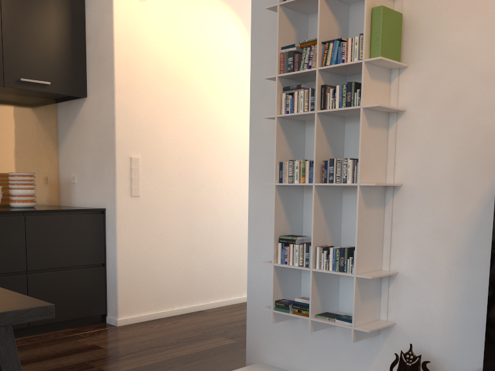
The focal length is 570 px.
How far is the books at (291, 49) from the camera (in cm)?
273.2
